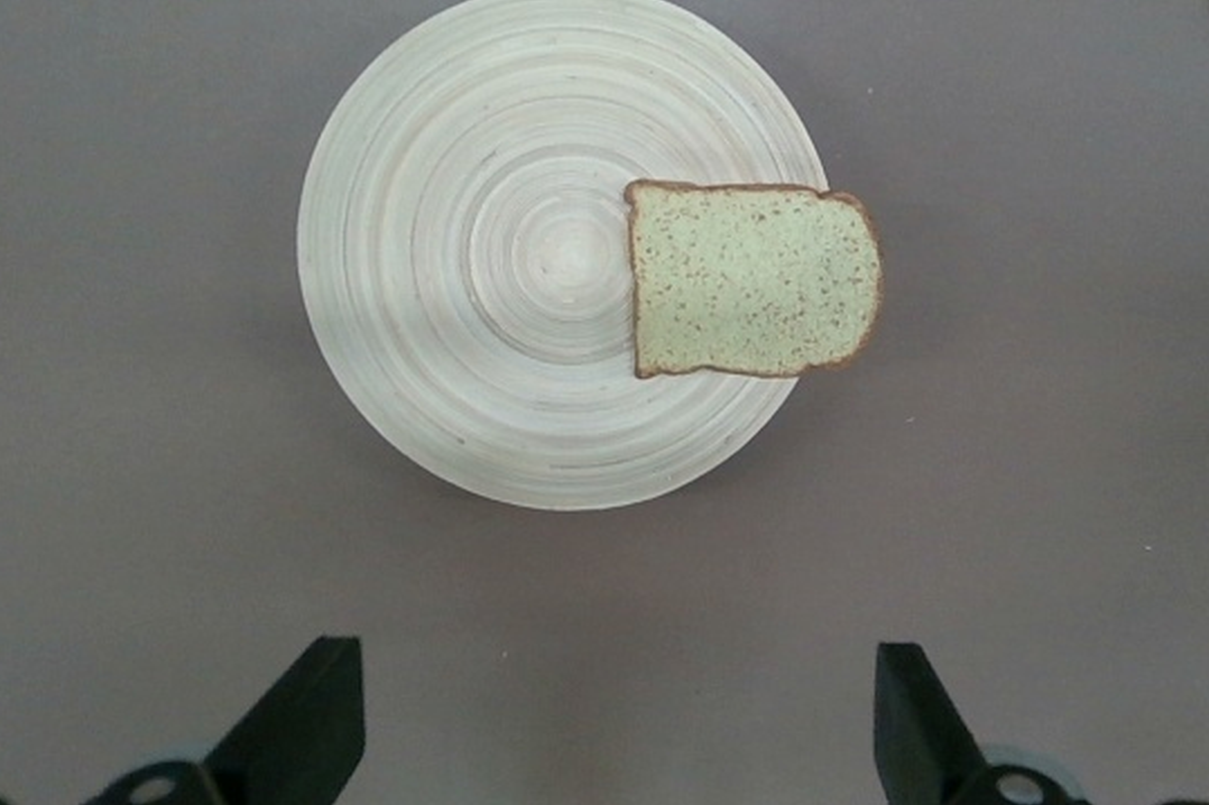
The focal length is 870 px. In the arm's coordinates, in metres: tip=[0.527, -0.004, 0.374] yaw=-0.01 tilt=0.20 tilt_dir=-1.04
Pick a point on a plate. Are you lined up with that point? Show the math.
Plate: at (463, 263)
Going straight down, the gripper lands at: (594, 276)
Gap right in the image ≈ -0.076 m
Gap up in the image ≈ 0.011 m
Image right, in the arm's axes = (cos(yaw), sin(yaw)) = (cos(-0.01), sin(-0.01)) = (1.000, -0.010)
Image up, in the arm's axes = (-sin(yaw), cos(yaw)) = (0.010, 1.000)
Move = gap right * image right + gap up * image up = -0.076 * (1.000, -0.010) + 0.011 * (0.010, 1.000) = (-0.076, 0.012) m
Target = tip + move = (0.527, -0.004) + (-0.076, 0.012) = (0.451, 0.008) m
Length of the move = sqrt((-0.076)^2 + 0.012^2) = 0.077 m
Lined up (within 0.02 m)? 0.077 >= 0.02, so no
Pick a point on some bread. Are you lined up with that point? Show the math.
Bread: at (757, 276)
Going straight down, the gripper lands at: (594, 276)
Gap right in the image ≈ 0.091 m
Gap up in the image ≈ 0.004 m
Image right, in the arm's axes = (cos(yaw), sin(yaw)) = (cos(-0.01), sin(-0.01)) = (1.000, -0.010)
Image up, in the arm's axes = (-sin(yaw), cos(yaw)) = (0.010, 1.000)
Move = gap right * image right + gap up * image up = 0.091 * (1.000, -0.010) + 0.004 * (0.010, 1.000) = (0.091, 0.003) m
Target = tip + move = (0.527, -0.004) + (0.091, 0.003) = (0.618, -0.001) m
Length of the move = sqrt(0.091^2 + 0.003^2) = 0.091 m
Lined up (within 0.02 m)? 0.091 >= 0.02, so no
